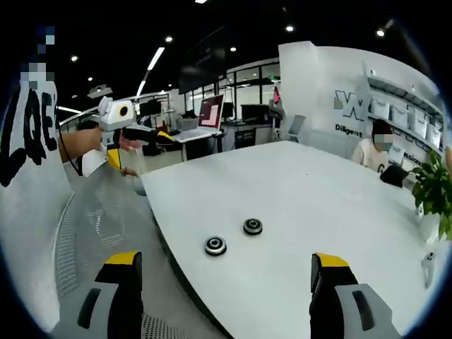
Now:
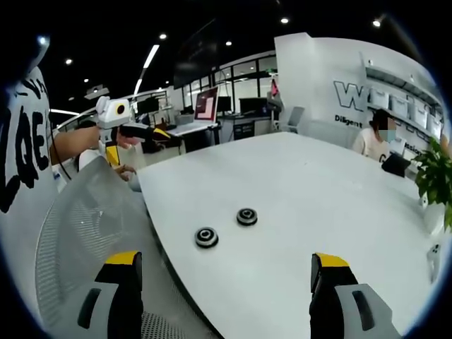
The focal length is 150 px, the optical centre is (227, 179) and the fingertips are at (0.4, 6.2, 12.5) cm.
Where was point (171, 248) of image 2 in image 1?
[180, 256]
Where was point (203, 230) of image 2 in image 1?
[213, 239]
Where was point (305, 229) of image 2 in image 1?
[307, 237]
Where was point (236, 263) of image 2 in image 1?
[244, 270]
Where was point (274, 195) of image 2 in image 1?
[277, 205]
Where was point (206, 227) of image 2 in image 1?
[215, 236]
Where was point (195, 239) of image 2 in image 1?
[205, 247]
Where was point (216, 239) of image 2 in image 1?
[224, 248]
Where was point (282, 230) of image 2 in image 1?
[285, 239]
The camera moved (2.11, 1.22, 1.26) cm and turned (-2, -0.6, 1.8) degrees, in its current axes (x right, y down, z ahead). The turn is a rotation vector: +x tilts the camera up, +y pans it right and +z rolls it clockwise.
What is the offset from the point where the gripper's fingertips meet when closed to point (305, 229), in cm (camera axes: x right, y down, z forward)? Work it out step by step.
Same point in image 1: (307, 237)
Lens distortion: too large to triangulate
Estimated depth ≈ 25.8 cm
Right of the camera ≈ 15.5 cm
Down from the camera ≈ 9.9 cm
Offset = (right, down, depth) - fingertips = (15.5, 9.9, 25.8) - (0.4, 6.2, 12.5) = (15.1, 3.7, 13.3) cm
Between the fingers? no
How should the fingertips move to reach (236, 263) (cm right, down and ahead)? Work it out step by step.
Same point in image 1: (244, 270)
Lens distortion: too large to triangulate
Estimated depth ≈ 21.7 cm
Right of the camera ≈ 1.4 cm
Down from the camera ≈ 13.6 cm
Offset = (right, down, depth) - fingertips = (1.4, 13.6, 21.7) - (0.4, 6.2, 12.5) = (1.0, 7.4, 9.2) cm
Between the fingers? no
